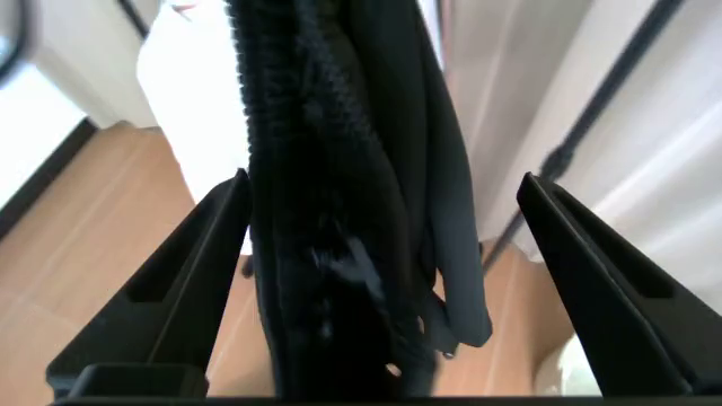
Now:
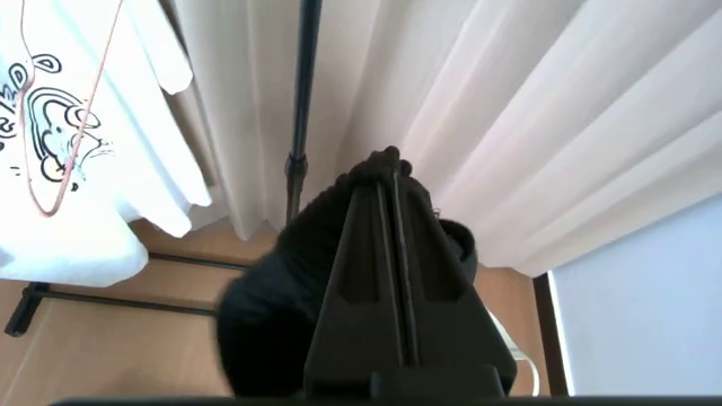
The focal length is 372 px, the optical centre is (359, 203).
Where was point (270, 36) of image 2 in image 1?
[522, 33]
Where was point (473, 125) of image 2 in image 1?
out of view
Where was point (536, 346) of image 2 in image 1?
out of view
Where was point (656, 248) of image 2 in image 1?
out of view
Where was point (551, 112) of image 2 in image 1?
out of view
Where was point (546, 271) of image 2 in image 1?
out of view
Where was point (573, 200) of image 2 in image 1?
out of view
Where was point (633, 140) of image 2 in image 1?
out of view
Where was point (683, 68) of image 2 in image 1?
out of view
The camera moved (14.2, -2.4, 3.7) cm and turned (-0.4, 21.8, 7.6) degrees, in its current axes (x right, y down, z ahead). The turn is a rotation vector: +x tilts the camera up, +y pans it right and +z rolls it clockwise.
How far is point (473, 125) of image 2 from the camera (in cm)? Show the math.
In image 1: out of view, so can't triangulate
Estimated depth ≈ 75.3 cm
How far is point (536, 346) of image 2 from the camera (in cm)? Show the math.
In image 1: out of view, so can't triangulate
Estimated depth ≈ 136.1 cm
